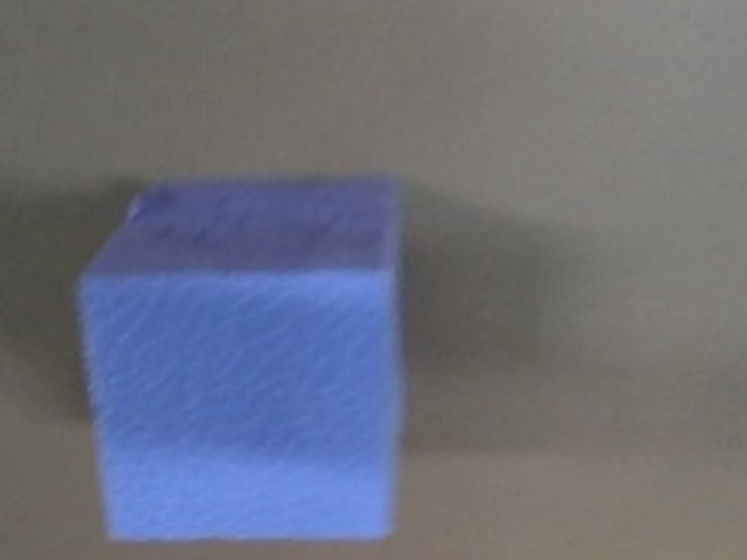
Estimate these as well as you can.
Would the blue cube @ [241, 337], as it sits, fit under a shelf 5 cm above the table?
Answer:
Nope
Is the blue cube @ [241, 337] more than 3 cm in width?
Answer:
Yep
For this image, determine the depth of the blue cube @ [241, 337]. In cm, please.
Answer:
Roughly 23.0 cm
